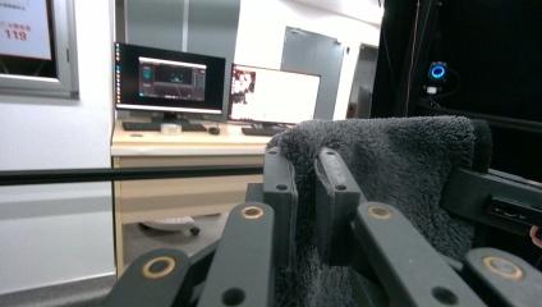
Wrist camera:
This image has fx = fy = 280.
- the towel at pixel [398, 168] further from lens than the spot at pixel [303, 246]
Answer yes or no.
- Yes.
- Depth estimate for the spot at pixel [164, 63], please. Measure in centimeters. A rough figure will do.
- About 157 cm.
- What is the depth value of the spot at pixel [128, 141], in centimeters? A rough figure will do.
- About 124 cm.
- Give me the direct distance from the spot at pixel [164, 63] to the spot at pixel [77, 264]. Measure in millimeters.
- About 1100 mm.
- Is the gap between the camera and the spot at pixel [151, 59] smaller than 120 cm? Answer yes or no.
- No.
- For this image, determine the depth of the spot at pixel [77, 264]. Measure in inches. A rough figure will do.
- About 49 in.
